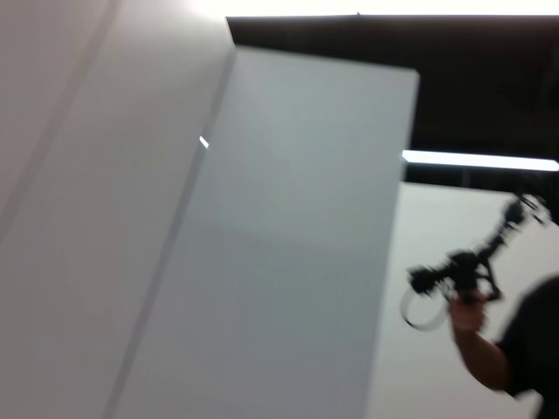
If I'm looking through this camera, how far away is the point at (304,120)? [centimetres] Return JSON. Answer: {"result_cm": 112}
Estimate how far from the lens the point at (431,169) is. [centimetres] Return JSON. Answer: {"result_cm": 294}
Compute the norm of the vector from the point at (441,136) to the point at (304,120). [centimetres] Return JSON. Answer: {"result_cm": 204}
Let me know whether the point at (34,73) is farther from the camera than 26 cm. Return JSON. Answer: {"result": true}
